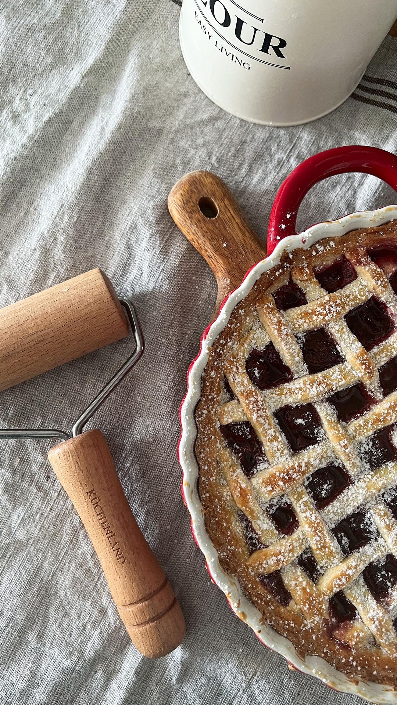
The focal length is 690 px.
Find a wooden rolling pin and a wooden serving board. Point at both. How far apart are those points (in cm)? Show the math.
Wooden rolling pin: pixel (120, 544), depth ≈ 33.7 cm
Wooden serving board: pixel (216, 228), depth ≈ 36.2 cm
Gap in the image plane ≈ 16.7 cm
Depth gap = 36.2 − 33.7 = 2.5 cm
Straight-line distance = √(gap in the image plane² + depth gap²) = √(16.7² + 2.5²) = 16.9 cm
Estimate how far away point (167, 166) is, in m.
0.377
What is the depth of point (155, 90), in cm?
37.9
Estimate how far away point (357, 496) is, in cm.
31.9
